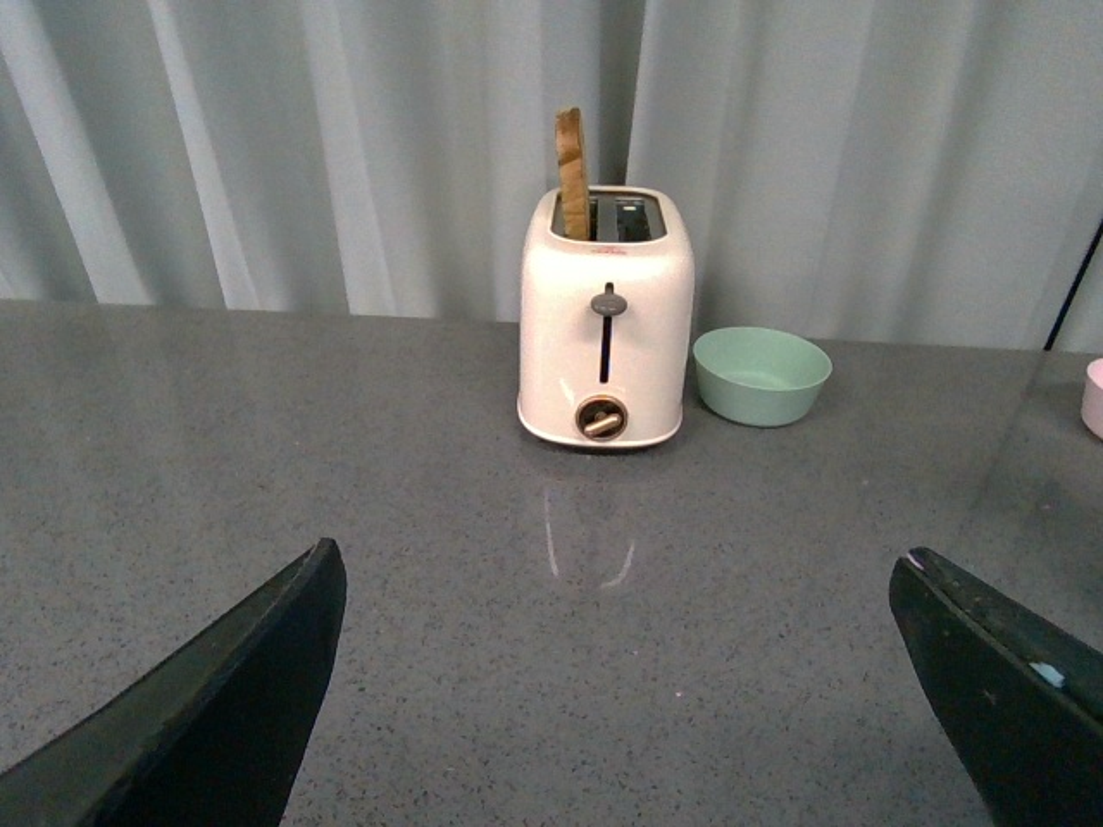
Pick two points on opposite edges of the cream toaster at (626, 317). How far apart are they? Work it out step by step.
Actual span ≈ 12.4 cm
Opposite edges: (521, 312), (690, 321)
Span in pixels = √((690 - 521)² + (321 - 312)²) = 169 px
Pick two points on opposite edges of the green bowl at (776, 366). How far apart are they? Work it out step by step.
Actual span ≈ 11.2 cm
Opposite edges: (698, 377), (828, 377)
Span in pixels = 828 - 698 = 130 px
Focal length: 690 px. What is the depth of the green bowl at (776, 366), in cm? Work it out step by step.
Depth = focal length × actual span / span in pixels = 690 × 11.2 / 130 = 59.4 cm
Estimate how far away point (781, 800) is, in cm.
31.7
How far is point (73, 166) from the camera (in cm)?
70.6
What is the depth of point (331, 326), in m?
0.770
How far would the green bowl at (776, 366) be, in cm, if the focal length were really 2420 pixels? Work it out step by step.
Depth = focal length × actual span / span in pixels = 2420 × 11.2 / 130 = 208.5 cm
